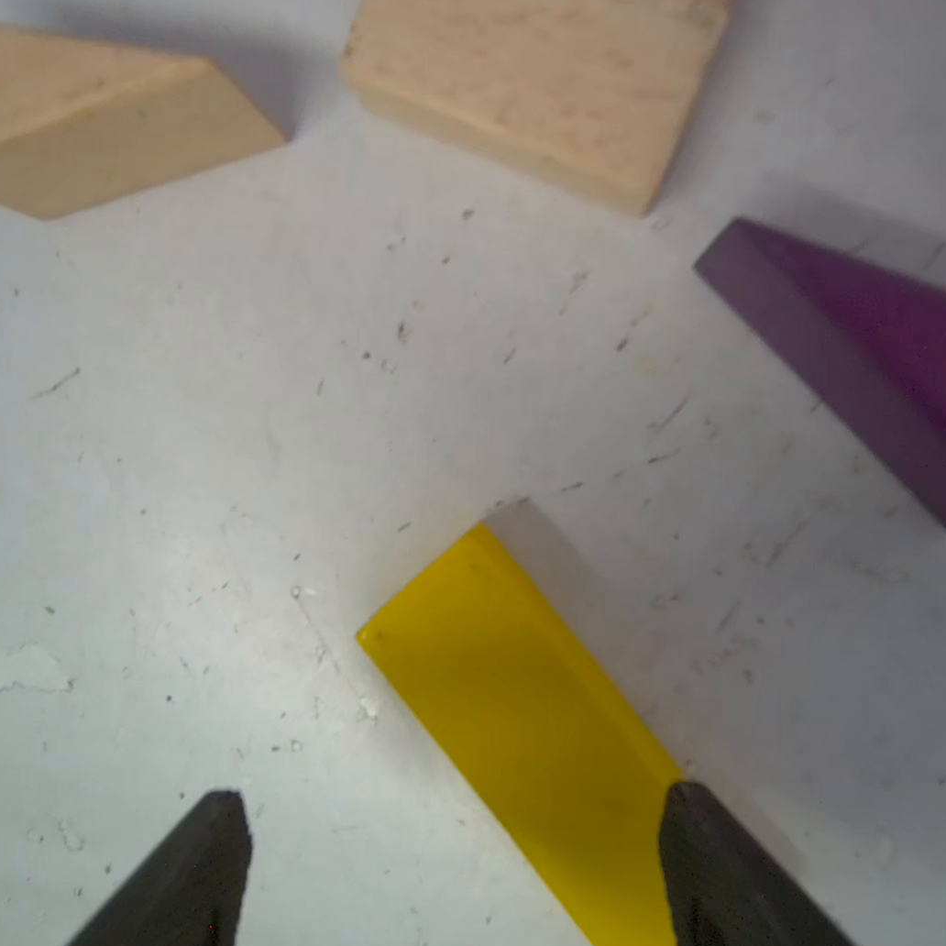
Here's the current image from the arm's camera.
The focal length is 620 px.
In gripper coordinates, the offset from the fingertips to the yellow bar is 8 millimeters right, 8 millimeters up and 21 millimeters forward.
